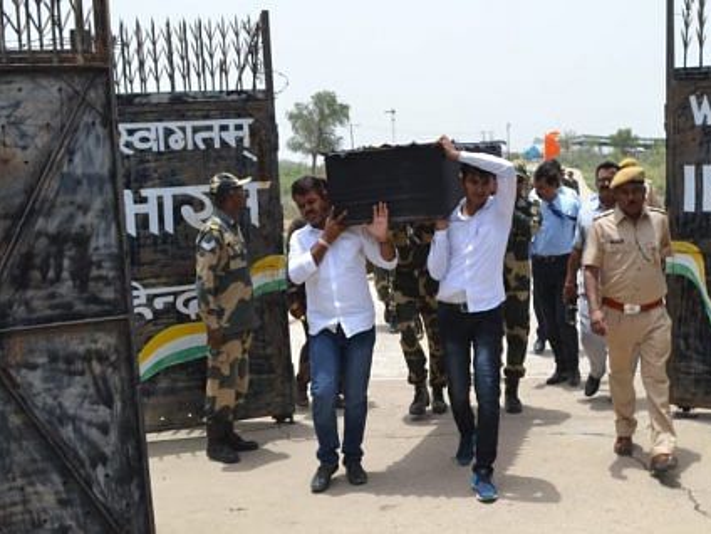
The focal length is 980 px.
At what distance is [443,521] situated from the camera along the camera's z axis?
4.82m

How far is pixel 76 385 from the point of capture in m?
3.71

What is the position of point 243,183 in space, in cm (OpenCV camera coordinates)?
(-70, -52, 619)

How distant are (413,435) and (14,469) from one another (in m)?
3.21

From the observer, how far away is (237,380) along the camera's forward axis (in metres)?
6.20

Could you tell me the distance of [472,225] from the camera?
200 inches

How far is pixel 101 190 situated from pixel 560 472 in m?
3.12

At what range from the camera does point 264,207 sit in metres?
6.46

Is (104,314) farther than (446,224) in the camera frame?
No

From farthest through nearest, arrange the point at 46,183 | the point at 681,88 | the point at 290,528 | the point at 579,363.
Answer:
1. the point at 579,363
2. the point at 681,88
3. the point at 290,528
4. the point at 46,183

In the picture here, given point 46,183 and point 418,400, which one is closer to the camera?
point 46,183

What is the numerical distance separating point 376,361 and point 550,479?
3.87 meters

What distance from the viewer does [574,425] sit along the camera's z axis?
642 cm

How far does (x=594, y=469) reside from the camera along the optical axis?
5.48 meters

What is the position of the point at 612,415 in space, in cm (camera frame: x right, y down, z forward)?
(177, 102, 662)

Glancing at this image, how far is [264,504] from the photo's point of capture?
5.27 metres

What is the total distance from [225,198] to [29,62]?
8.05 feet

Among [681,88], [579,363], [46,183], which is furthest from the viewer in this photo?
[579,363]

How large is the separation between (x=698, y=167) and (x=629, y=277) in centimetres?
117

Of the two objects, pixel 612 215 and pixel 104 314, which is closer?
pixel 104 314

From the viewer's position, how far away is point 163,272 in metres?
6.43

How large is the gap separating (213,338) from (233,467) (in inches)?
31.2

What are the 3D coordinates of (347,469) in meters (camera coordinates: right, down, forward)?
(-0.04, 1.13, 5.49)
